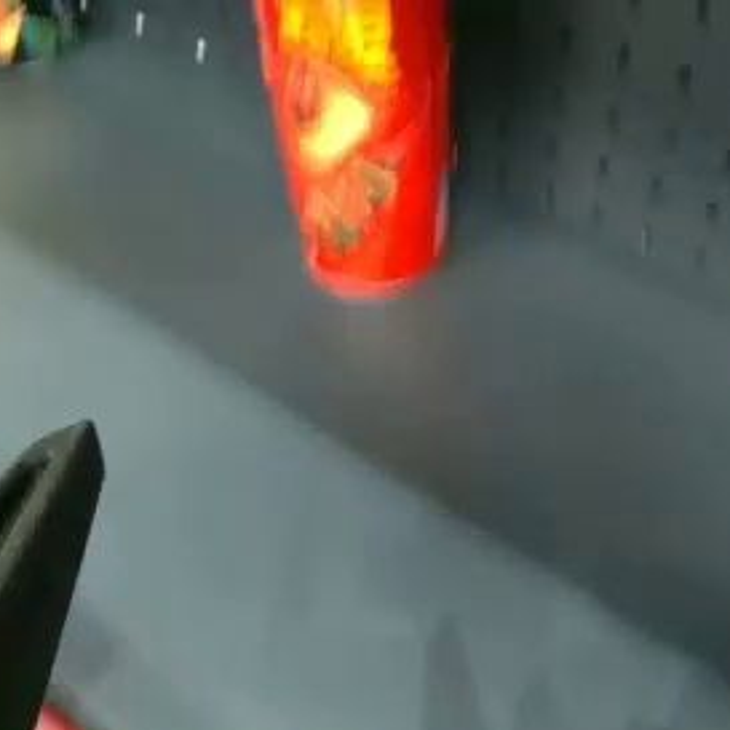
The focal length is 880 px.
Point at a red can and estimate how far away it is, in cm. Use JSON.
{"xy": [351, 52], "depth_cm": 30.2}
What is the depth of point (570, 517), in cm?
34.3
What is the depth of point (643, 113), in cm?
35.3
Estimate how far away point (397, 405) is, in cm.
37.8
